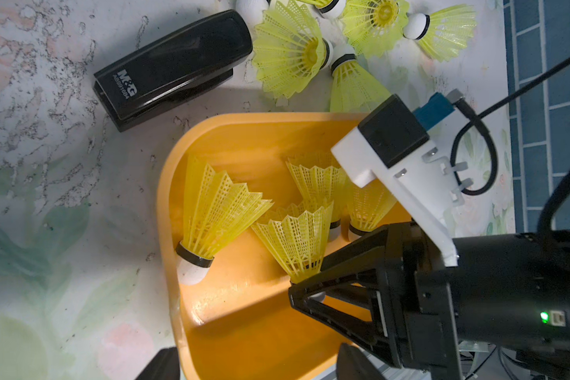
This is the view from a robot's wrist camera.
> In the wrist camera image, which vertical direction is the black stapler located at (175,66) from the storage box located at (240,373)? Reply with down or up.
Up
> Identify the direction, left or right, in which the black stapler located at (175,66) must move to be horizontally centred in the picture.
Right
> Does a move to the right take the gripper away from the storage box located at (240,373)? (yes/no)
Yes
